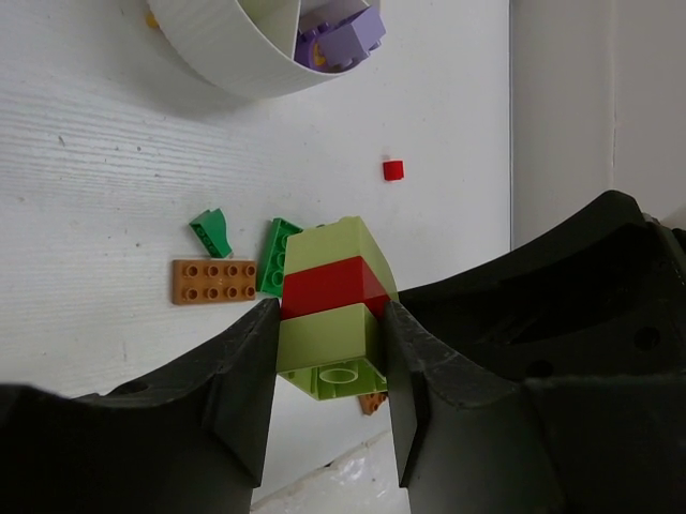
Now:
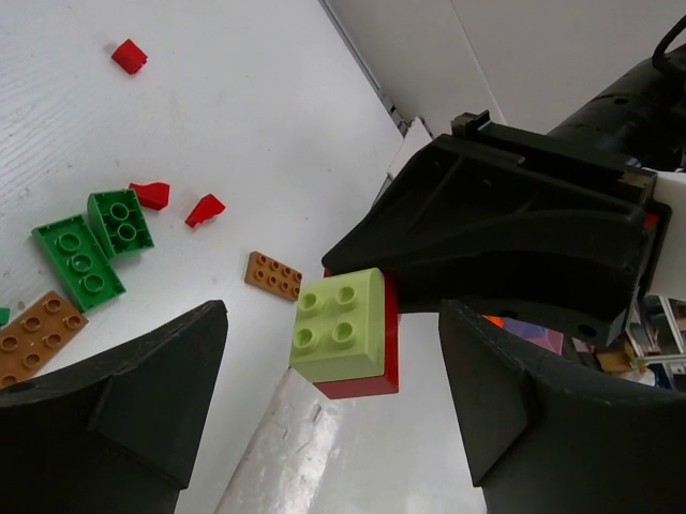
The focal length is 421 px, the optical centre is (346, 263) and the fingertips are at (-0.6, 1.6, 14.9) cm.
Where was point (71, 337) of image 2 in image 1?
[240, 300]
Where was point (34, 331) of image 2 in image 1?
[229, 277]
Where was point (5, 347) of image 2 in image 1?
[209, 272]
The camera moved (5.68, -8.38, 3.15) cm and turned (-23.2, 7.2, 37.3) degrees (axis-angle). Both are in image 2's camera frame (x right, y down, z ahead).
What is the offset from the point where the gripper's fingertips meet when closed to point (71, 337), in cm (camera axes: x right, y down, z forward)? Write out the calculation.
Match in image 1: (240, 300)
Lens distortion: small
With the camera's turn undone = (240, 300) rotated by (23.2, -7.2, -37.3) degrees = (174, 215)
Shift in y = 215 - 337 = -122 px
Pixels from centre = 215 - 263 = -48 px
Depth = (focal length × move down - pixels from centre × move ahead) / shift = (421 × (-8.38) - (-48) × 3.15) / (-122) = (-3527.98 - (-151.2)) / (-122) = -3376.78 / (-122) = 27.7 cm
Right of the camera ≈ -18.3 cm
Down from the camera ≈ 5.0 cm
From the fingertips = (right, down, depth) - fingertips = (-18.3, 5.0, 27.7) - (-0.6, 1.6, 14.9) = (-17.7, 3.4, 12.8) cm
Between the fingers? no
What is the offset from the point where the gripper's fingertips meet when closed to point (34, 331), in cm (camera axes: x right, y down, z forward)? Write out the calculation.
Match in image 1: (229, 277)
Lens distortion: small
With the camera's turn undone = (229, 277) rotated by (23.2, -7.2, -37.3) degrees = (147, 203)
Shift in y = 203 - 331 = -128 px
Pixels from centre = 203 - 263 = -60 px
Depth = (focal length × move down - pixels from centre × move ahead) / shift = (421 × (-8.38) - (-60) × 3.15) / (-128) = (-3527.98 - (-189)) / (-128) = -3338.98 / (-128) = 26.1 cm
Right of the camera ≈ -19.6 cm
Down from the camera ≈ 4.3 cm
From the fingertips = (right, down, depth) - fingertips = (-19.6, 4.3, 26.1) - (-0.6, 1.6, 14.9) = (-19.0, 2.7, 11.2) cm
Between the fingers? no
